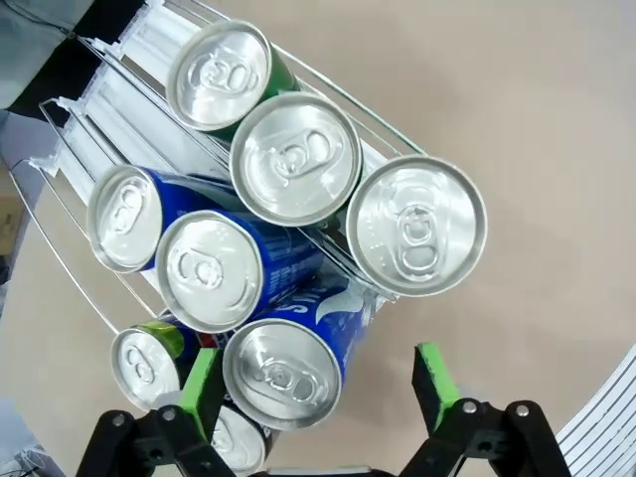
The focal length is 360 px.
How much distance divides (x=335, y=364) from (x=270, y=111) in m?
0.103

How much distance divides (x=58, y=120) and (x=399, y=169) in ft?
1.311

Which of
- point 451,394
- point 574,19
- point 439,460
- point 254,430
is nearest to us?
point 439,460

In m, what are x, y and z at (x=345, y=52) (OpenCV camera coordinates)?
(0.021, -0.155, 0.265)

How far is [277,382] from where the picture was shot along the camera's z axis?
0.141 meters

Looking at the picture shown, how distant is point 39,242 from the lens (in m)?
0.348

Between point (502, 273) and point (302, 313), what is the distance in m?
0.183

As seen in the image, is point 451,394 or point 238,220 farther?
point 238,220

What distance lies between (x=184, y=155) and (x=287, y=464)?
30.5 cm

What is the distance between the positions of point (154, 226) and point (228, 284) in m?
0.045

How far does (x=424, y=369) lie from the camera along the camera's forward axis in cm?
12.6

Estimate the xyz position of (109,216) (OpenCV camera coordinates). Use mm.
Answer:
(-105, -13, 157)

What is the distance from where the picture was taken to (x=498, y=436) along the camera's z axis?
8.5 centimetres

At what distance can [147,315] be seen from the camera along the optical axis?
317mm

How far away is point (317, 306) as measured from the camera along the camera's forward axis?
6.41 inches

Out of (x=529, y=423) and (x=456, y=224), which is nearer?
(x=529, y=423)

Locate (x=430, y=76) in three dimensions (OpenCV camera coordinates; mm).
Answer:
(88, -131, 254)

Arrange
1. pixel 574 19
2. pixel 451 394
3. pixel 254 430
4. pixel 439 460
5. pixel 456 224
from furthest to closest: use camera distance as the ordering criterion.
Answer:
pixel 574 19 → pixel 254 430 → pixel 456 224 → pixel 451 394 → pixel 439 460

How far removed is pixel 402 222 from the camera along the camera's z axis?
128 mm

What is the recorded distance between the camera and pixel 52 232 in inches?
13.45

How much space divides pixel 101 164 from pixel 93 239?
20.4 centimetres

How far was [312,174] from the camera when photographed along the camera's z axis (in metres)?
0.134

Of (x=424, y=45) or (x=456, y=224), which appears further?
(x=424, y=45)
